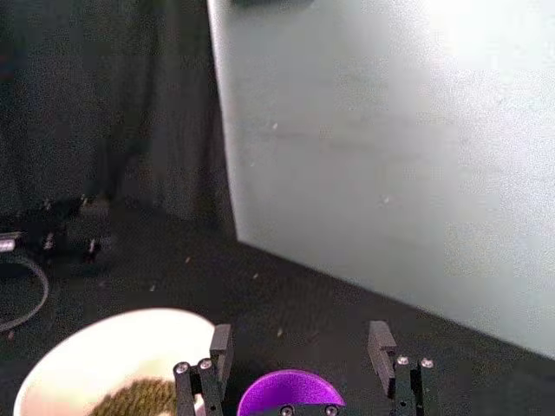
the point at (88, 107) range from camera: 81 cm
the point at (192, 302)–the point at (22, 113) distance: 62 cm
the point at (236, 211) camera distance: 110 cm
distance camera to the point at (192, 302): 45 cm
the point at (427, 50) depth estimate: 62 cm
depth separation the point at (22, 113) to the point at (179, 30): 15 cm
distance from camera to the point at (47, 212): 40 cm
